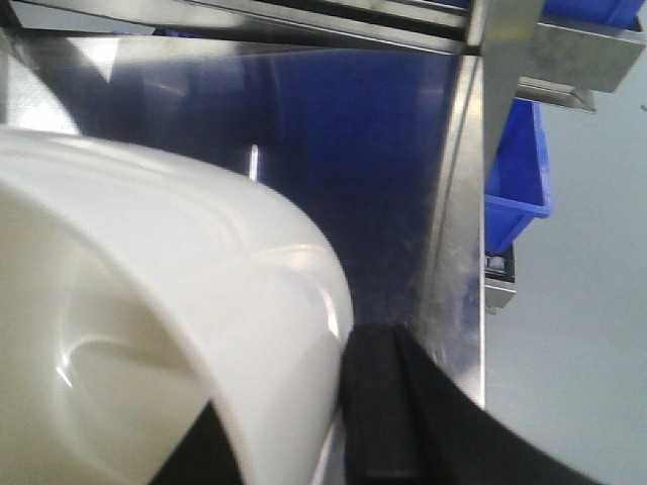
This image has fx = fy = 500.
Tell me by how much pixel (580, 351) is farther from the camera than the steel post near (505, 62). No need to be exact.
about 67 centimeters

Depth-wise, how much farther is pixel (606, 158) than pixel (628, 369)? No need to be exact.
about 41 centimeters

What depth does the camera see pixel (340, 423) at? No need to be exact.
about 10 centimeters

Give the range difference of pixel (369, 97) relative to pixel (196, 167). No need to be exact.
about 37 centimeters

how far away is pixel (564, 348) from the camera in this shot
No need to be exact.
about 121 centimeters

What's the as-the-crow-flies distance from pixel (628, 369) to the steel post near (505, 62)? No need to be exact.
about 97 centimeters

